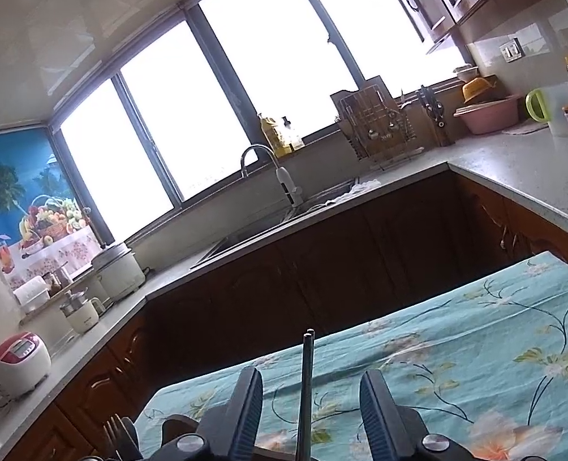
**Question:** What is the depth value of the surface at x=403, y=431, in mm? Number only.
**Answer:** 74

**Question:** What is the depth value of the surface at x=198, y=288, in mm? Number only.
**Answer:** 1443

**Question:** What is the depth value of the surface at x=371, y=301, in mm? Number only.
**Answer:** 1323

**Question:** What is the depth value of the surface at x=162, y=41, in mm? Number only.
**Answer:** 1894

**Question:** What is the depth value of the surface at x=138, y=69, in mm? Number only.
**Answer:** 1978

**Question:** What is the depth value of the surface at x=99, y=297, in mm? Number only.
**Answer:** 1756

